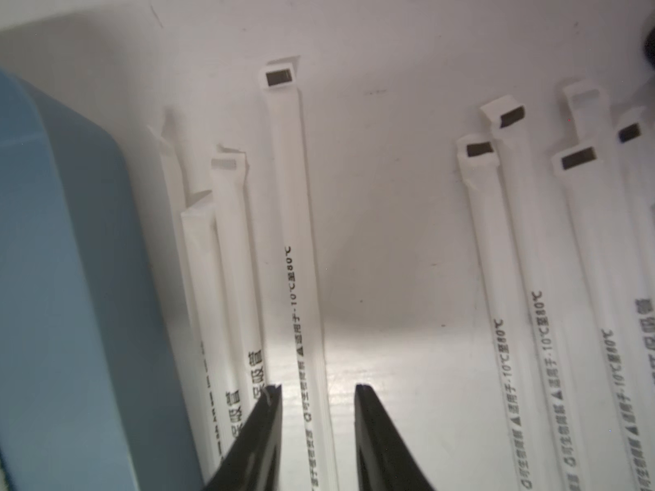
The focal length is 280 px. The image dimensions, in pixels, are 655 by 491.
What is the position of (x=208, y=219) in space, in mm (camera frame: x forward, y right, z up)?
(115, -51, 10)

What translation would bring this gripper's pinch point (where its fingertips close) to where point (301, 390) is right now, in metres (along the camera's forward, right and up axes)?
(0.029, -0.006, -0.011)

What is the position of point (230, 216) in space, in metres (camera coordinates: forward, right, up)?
(0.115, -0.041, 0.012)

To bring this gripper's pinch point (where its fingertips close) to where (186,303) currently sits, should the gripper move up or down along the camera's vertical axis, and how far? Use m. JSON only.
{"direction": "up", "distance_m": 0.026}

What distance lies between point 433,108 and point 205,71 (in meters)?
0.09

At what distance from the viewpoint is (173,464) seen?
0.10 m

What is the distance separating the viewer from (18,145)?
108 mm

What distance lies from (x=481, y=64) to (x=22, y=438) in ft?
0.84

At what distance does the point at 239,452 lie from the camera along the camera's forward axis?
65 mm

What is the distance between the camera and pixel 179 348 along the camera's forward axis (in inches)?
4.70

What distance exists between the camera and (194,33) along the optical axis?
10.7 centimetres

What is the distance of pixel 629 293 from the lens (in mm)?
120

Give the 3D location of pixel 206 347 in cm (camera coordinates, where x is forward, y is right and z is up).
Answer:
(12.0, -5.4, -4.2)

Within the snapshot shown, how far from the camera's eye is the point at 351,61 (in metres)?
0.11

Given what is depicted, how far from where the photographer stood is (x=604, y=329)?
4.79 inches

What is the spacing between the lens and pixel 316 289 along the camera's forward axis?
120 millimetres

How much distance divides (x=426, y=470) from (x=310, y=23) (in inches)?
7.33

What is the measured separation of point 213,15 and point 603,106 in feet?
0.51

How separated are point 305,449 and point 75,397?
10.9cm

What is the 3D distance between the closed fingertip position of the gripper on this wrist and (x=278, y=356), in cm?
3.2

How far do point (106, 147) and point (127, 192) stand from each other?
0.055ft

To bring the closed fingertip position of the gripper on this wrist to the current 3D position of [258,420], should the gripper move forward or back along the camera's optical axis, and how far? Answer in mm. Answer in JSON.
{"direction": "back", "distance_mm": 19}
